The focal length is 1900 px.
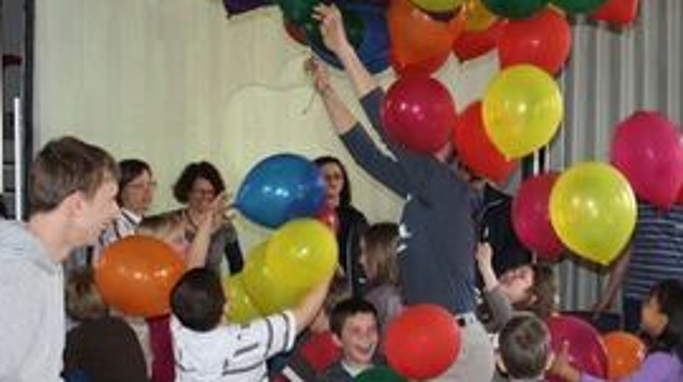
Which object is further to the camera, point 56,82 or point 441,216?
point 56,82

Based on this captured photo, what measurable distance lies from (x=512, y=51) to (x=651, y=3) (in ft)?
13.8

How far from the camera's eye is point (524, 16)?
21.2 feet

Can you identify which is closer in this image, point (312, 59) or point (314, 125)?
point (312, 59)

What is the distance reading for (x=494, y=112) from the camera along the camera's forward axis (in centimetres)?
603

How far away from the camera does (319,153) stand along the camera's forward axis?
33.4 ft

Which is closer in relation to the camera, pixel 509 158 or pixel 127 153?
pixel 509 158

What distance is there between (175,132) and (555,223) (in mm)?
4172

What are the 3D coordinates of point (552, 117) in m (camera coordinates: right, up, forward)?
(0.68, 0.24, 6.08)

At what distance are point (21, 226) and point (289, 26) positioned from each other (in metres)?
3.17

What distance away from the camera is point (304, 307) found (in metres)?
5.92

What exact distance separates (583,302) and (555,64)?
3944 mm

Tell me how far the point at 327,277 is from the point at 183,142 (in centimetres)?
416

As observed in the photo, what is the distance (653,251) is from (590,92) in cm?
238

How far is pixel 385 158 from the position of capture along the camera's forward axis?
19.3 ft

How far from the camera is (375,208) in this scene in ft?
33.9

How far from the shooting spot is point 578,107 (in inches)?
415

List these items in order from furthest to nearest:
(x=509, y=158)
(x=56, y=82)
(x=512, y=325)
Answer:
1. (x=56, y=82)
2. (x=509, y=158)
3. (x=512, y=325)

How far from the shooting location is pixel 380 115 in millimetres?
5933

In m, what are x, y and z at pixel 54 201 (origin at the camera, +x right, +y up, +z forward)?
(-0.59, -0.02, 3.93)

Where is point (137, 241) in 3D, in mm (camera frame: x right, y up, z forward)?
(-643, -160, 6057)

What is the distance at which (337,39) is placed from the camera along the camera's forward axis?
629 centimetres

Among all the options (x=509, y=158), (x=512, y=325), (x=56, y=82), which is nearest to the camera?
(x=512, y=325)
